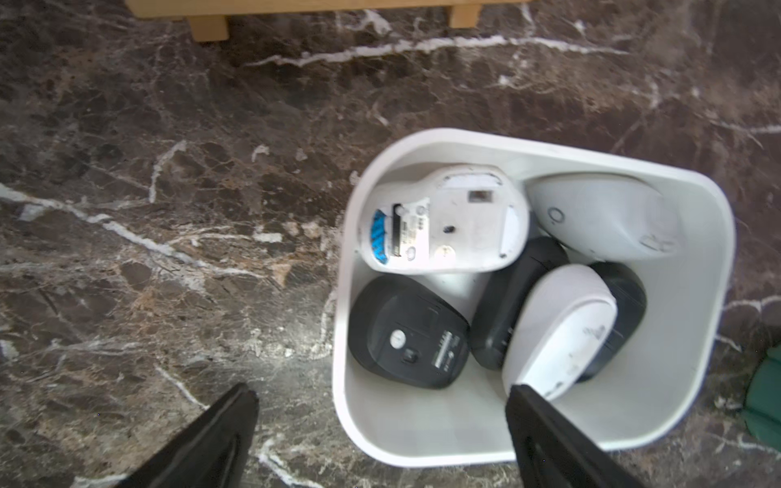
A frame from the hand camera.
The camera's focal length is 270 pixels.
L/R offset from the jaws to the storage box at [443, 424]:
1.4 in to the right
